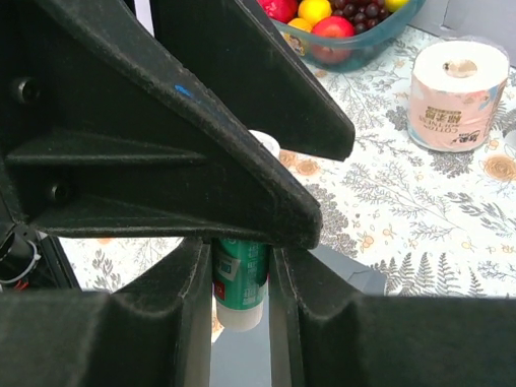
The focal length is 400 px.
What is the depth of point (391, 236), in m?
0.49
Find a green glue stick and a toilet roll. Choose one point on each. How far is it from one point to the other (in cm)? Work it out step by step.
Green glue stick: pixel (240, 260), depth ≈ 12.4 cm
Toilet roll: pixel (458, 82), depth ≈ 47.3 cm
Offset in the image plane ≈ 28.6 cm
Depth offset = 47.3 - 12.4 = 34.9 cm
Total distance = √(offset in the image plane² + depth offset²) = √(28.6² + 34.9²) = 45.1 cm
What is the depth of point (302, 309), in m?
0.07
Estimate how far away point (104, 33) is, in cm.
8.0
